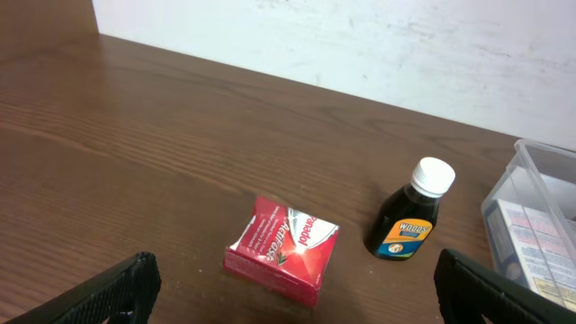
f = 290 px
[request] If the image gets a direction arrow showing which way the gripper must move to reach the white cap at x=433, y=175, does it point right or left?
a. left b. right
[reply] b
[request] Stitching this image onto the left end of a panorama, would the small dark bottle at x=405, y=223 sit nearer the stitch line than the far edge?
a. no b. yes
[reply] b
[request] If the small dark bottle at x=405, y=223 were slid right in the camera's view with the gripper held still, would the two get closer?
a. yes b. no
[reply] b
